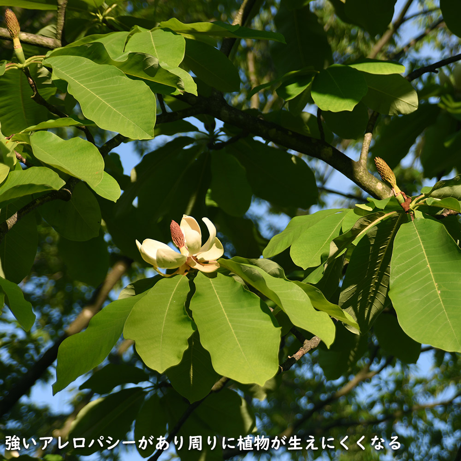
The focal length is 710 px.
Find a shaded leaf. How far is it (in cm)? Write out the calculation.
Location: (369, 273)
Opposite edges: (353, 331), (389, 217)
Apparent span = √((389 - 353)² + (331 - 217)²) = 120 px
True span ≈ 19.7 cm
Distance = focal length × true span / apparent span = 710 × 19.7 / 120 = 116.6 cm
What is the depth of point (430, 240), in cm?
106.2
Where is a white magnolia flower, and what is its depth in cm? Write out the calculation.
Location: (186, 247)
Opposite edges: (140, 253), (221, 244)
Apparent span = √((221 - 140)² + (253 - 244)²) = 81 px
True span ≈ 13.2 cm
Distance = focal length × true span / apparent span = 710 × 13.2 / 81 = 115.7 cm
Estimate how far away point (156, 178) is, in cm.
186.7
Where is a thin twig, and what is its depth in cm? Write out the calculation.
Location: (368, 139)
Opposite edges: (362, 166), (374, 111)
Apparent span = √((374 - 362)² + (166 - 111)²) = 56 px
True span ≈ 13.2 cm
Distance = focal length × true span / apparent span = 710 × 13.2 / 56 = 167.4 cm
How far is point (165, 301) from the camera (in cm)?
103.4
